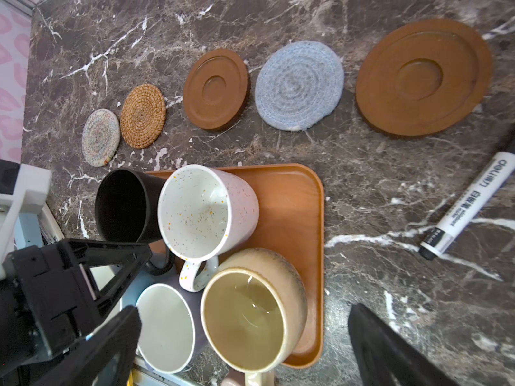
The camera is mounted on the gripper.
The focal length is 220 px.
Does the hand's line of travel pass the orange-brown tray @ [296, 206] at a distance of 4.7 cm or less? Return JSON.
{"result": false}
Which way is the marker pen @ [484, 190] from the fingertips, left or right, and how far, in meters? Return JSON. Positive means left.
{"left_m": -0.211}
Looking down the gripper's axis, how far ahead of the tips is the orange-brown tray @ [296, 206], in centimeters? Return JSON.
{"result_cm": 16.9}
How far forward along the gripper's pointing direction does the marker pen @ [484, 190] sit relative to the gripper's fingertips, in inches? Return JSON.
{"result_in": 4.3}
